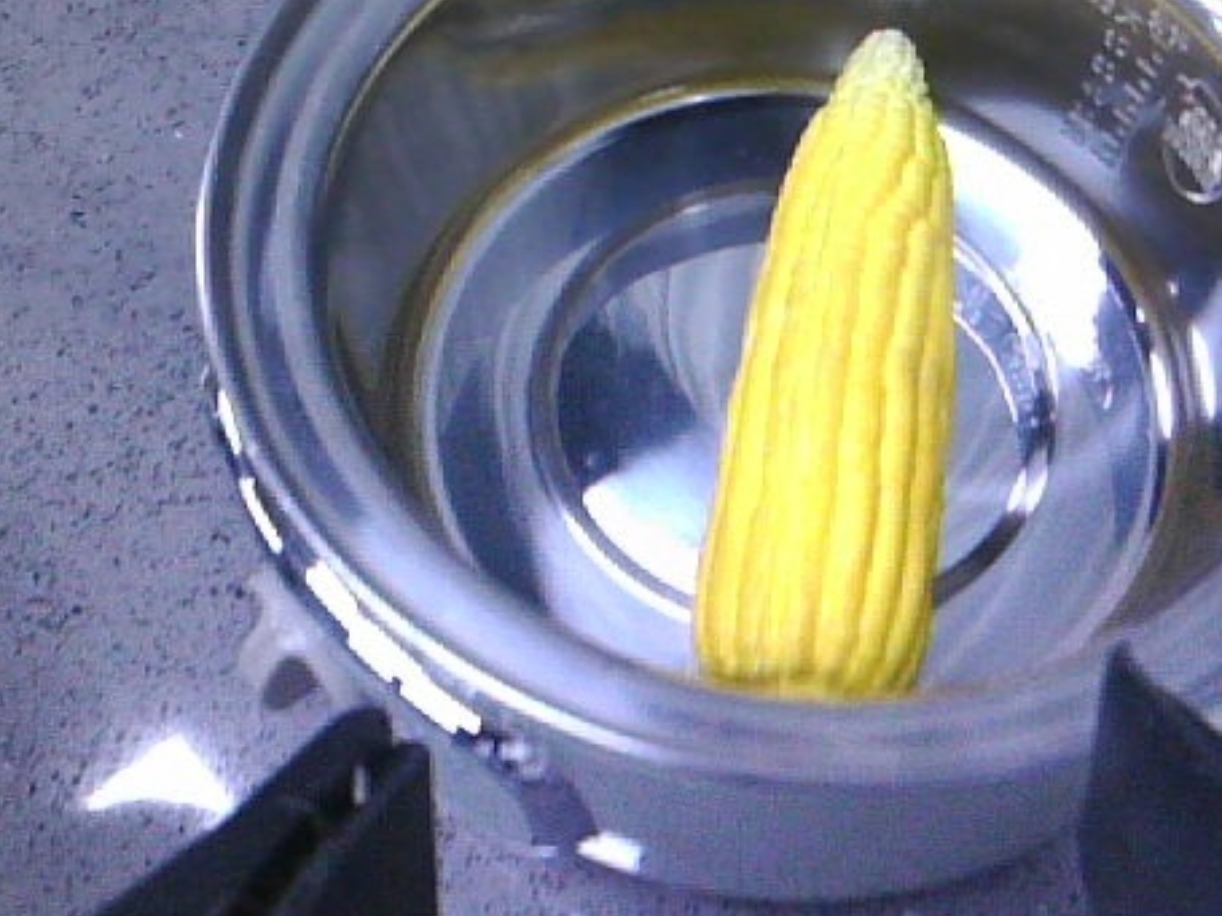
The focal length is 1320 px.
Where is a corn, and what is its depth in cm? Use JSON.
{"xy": [828, 506], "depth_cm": 26.3}
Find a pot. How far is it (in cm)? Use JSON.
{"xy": [511, 127], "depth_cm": 32.5}
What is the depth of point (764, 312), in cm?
29.6
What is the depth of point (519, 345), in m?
0.339
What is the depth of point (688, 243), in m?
0.365
